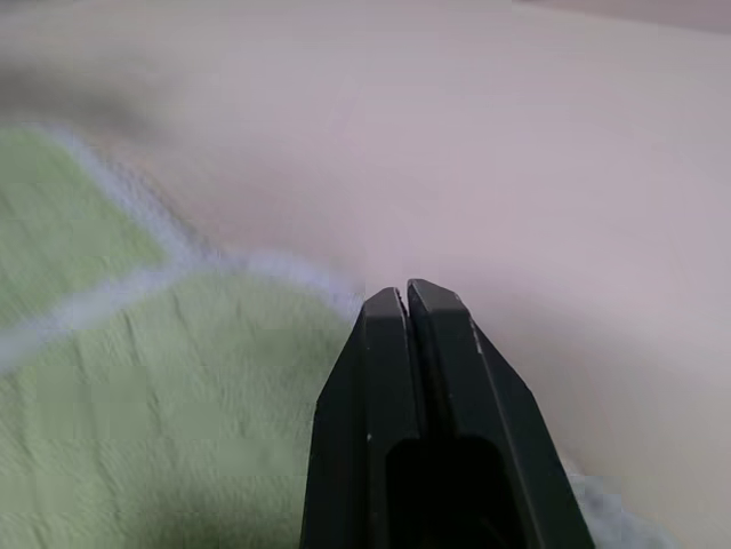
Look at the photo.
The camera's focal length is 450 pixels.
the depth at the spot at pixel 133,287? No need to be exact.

0.11 metres.

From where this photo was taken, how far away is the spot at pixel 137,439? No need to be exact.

0.09 metres.

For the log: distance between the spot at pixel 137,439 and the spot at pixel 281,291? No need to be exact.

0.04 metres.

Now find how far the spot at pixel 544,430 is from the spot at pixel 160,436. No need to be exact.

0.07 metres.

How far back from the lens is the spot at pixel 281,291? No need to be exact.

0.11 metres.

